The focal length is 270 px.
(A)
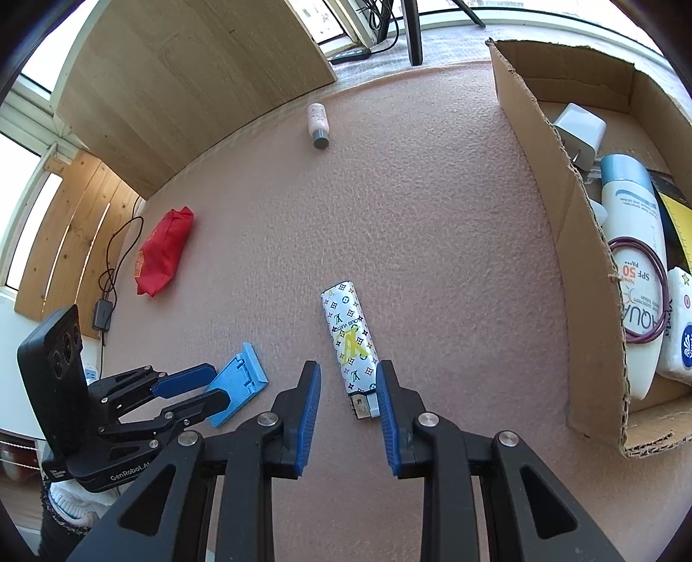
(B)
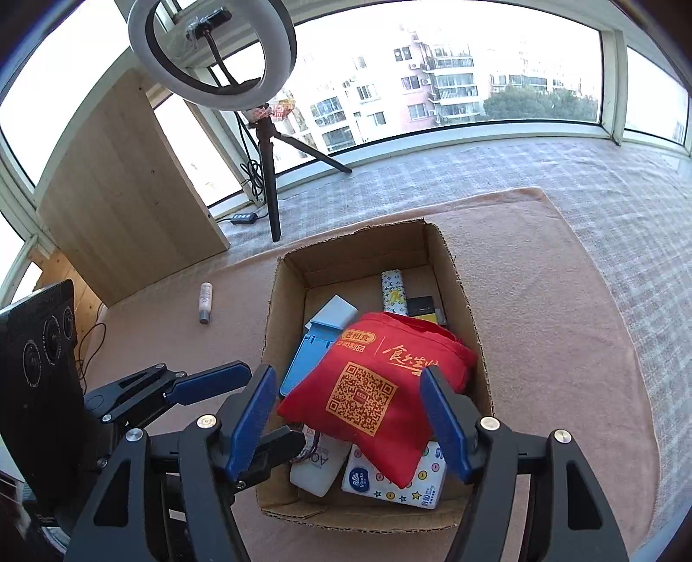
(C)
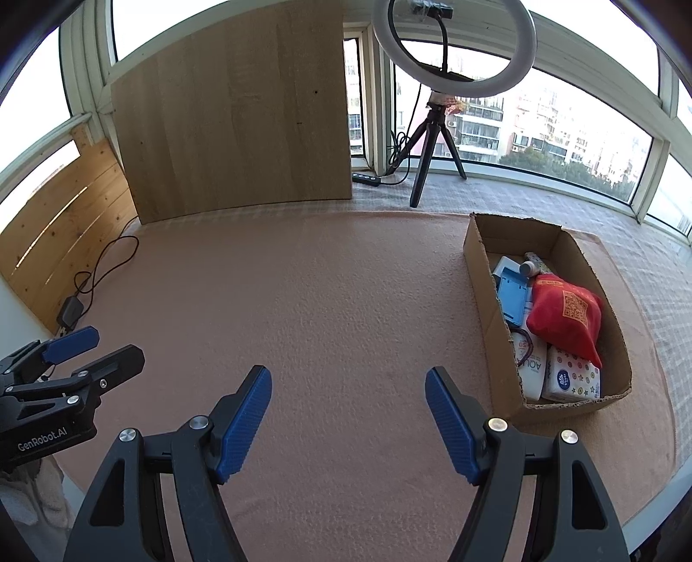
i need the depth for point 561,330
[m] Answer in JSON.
{"result_m": 0.192}
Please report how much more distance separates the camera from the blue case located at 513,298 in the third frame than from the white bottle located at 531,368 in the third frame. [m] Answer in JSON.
{"result_m": 0.051}
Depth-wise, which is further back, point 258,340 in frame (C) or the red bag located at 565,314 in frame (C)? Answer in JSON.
{"result": "point 258,340 in frame (C)"}
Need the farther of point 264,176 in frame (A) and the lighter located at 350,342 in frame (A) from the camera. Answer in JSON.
{"result": "point 264,176 in frame (A)"}
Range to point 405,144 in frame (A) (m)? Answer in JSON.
{"result_m": 0.187}
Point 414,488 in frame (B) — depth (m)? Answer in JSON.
{"result_m": 0.154}
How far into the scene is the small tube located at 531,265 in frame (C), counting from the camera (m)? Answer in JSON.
{"result_m": 0.268}
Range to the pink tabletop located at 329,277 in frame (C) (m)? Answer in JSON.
{"result_m": 0.348}
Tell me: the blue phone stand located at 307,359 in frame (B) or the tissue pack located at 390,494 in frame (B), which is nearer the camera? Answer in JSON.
{"result": "tissue pack"}
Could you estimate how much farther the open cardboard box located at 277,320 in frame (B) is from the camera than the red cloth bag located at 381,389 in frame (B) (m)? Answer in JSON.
{"result_m": 0.090}
